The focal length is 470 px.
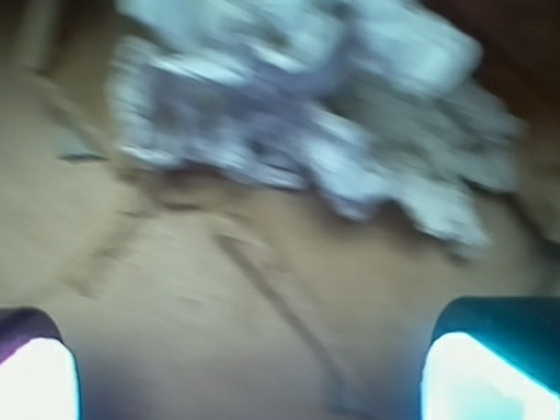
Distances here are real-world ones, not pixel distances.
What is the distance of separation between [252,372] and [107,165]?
0.055 m

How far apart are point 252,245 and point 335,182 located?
0.084 feet

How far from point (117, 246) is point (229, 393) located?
0.038 meters

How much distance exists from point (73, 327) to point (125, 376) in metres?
0.014

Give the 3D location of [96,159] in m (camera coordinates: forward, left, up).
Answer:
(0.103, 0.041, 0.011)

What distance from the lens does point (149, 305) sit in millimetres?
97

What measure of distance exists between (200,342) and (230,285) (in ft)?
0.043

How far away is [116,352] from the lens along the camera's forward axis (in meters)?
0.093

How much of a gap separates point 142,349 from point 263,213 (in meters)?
0.038

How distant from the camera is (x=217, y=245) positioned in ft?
0.339

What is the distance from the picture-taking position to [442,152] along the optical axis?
0.100 meters

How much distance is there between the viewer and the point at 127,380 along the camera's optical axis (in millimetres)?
92

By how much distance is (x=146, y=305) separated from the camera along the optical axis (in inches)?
3.83

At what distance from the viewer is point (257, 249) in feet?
0.341

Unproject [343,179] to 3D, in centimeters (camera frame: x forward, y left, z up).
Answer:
(8.8, -1.2, 0.6)

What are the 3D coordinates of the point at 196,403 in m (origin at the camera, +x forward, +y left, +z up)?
(0.094, 0.016, -0.038)

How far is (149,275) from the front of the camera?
0.099 metres

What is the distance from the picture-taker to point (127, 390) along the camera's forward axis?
0.301ft
